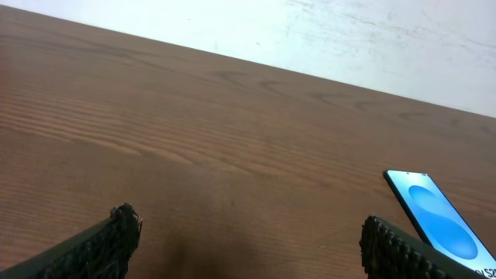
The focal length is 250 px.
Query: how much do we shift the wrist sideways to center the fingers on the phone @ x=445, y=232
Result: right by 23.2 cm
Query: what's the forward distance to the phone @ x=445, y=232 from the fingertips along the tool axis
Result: 14.7 cm
